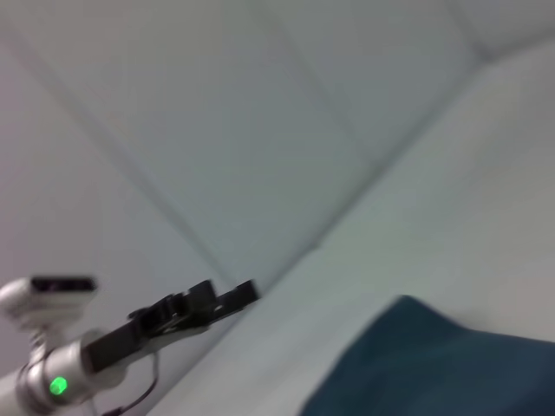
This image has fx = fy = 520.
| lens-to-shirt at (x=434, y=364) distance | 18.8in. |
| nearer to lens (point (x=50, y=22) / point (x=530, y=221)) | Point (x=530, y=221). |
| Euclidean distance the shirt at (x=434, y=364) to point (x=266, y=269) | 18.6in. |
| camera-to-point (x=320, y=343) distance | 25.7in. |
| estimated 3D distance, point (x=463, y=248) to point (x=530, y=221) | 3.1in. |
